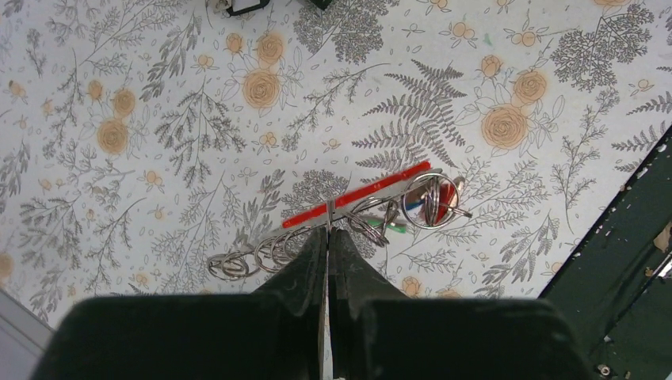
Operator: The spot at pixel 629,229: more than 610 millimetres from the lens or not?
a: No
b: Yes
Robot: a: No
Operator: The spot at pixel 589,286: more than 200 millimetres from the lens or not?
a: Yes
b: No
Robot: a: Yes
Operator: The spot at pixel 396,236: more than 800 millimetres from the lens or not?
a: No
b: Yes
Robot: a: No
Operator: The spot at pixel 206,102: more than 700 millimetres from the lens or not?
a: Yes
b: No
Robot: b: No
